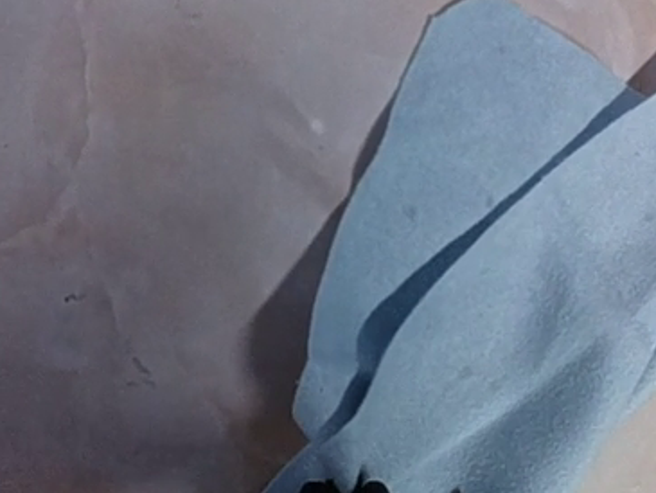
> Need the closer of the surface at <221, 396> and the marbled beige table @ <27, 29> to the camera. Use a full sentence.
Of the marbled beige table @ <27, 29> and the surface at <221, 396>, the one nearer the lens is the marbled beige table @ <27, 29>.
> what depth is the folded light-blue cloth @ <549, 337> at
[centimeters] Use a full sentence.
From the lens, the folded light-blue cloth @ <549, 337> is about 10.2 cm away.
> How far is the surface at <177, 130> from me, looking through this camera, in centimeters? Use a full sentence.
In camera coordinates, the surface at <177, 130> has a depth of 8.5 cm.
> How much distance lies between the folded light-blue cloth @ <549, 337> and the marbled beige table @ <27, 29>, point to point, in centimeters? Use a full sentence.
The vector from the folded light-blue cloth @ <549, 337> to the marbled beige table @ <27, 29> has a length of 9.4 cm.
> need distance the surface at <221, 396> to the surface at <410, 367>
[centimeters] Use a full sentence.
The distance of the surface at <221, 396> from the surface at <410, 367> is about 3.0 cm.
